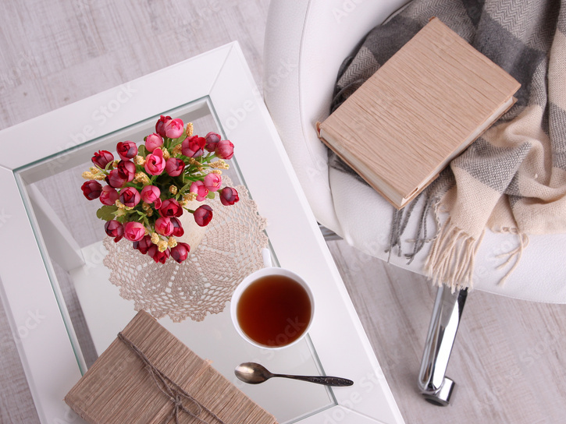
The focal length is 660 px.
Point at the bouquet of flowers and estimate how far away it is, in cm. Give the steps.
Pixel: (160, 187)
Opposite edges: (105, 224), (230, 142)
Apparent size = sqrt((230 - 105)^2 + (224 - 142)^2) = 149 px
Real size: about 14.9 cm
Depth = focal length * real size / apparent size = 660 * 14.9 / 149 = 66.0 cm
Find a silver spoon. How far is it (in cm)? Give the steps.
Pixel: (264, 375)
Opposite edges: (234, 370), (353, 383)
Apparent size = sqrt((353 - 234)^2 + (383 - 370)^2) = 120 px
Real size: about 14.0 cm
Depth = focal length * real size / apparent size = 660 * 14.0 / 120 = 77.0 cm
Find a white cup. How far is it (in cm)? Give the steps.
Pixel: (288, 327)
Opposite edges: (262, 249), (284, 348)
Apparent size = sqrt((284 - 262)^2 + (348 - 249)^2) = 101 px
Real size: about 11.0 cm
Depth = focal length * real size / apparent size = 660 * 11.0 / 101 = 71.9 cm
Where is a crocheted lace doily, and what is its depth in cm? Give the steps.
Pixel: (197, 270)
Opposite edges: (121, 296), (266, 224)
Apparent size = sqrt((266 - 121)^2 + (296 - 224)^2) = 162 px
Real size: about 19.0 cm
Depth = focal length * real size / apparent size = 660 * 19.0 / 162 = 77.4 cm
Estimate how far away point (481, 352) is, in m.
1.156
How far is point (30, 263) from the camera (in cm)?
79.7
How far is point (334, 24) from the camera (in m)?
0.852
